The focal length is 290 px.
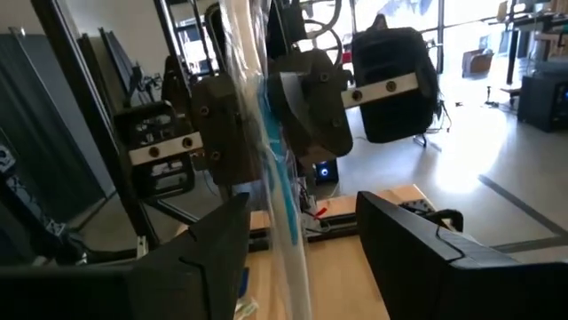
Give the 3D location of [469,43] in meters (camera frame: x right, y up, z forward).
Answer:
(2.842, 1.733, 4.346)

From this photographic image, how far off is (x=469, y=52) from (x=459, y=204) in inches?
133.27

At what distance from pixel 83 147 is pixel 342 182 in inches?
104.15

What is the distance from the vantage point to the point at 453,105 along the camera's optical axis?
3878mm

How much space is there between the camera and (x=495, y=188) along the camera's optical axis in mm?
2118

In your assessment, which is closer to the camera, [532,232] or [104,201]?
[532,232]

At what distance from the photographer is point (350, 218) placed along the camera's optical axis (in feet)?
2.604

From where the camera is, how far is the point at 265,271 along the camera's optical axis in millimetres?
692

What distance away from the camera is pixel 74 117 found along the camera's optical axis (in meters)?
2.884

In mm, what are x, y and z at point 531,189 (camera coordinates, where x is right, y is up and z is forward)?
(1764, -231, 2022)

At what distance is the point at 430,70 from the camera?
162 millimetres

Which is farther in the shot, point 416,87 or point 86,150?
point 86,150

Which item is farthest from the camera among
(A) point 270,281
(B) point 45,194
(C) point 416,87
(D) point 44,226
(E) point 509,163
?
(B) point 45,194

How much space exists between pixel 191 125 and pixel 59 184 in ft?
10.892

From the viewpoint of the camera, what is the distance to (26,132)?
2.457 metres

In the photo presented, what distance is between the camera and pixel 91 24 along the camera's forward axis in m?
3.369

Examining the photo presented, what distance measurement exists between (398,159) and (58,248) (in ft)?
8.936
